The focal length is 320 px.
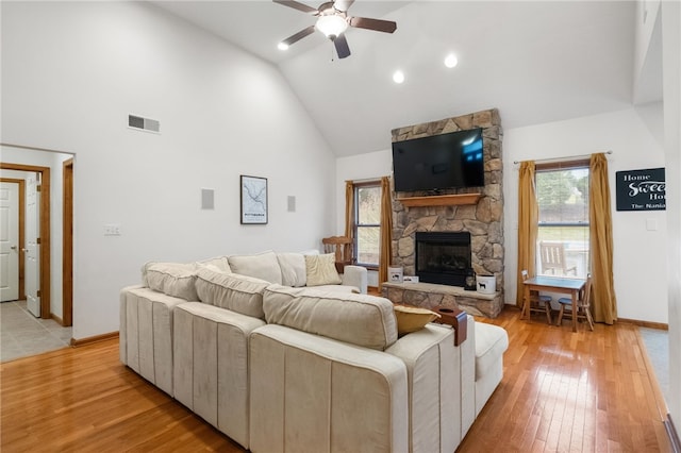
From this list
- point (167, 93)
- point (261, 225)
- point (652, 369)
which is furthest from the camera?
point (261, 225)

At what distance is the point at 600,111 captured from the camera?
3951mm

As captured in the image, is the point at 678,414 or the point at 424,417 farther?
the point at 678,414

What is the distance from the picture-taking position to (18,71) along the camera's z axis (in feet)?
9.61

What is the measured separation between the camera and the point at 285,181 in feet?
17.9

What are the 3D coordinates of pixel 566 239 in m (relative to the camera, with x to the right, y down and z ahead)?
(2.98, 0.18, 4.28)

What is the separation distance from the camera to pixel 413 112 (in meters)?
5.05

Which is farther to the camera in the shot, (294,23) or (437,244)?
(437,244)

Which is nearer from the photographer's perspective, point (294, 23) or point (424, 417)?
point (424, 417)

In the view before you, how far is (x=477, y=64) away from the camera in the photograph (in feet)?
13.4

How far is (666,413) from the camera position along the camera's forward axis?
6.74 feet

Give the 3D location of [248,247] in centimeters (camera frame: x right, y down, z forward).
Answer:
(-138, 31, 488)

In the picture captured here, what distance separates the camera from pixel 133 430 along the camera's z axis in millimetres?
1931

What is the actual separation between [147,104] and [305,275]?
2.77 metres

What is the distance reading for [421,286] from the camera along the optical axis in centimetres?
482

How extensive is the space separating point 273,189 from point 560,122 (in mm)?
4141

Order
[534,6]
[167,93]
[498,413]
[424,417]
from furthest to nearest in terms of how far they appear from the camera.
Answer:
[167,93] → [534,6] → [498,413] → [424,417]

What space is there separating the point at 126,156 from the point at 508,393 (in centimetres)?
430

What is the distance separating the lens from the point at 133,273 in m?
3.67

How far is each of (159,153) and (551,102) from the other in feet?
16.1

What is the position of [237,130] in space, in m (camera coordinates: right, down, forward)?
(-1.50, -1.40, 4.73)

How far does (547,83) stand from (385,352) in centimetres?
417

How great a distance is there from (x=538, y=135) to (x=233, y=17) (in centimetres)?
425
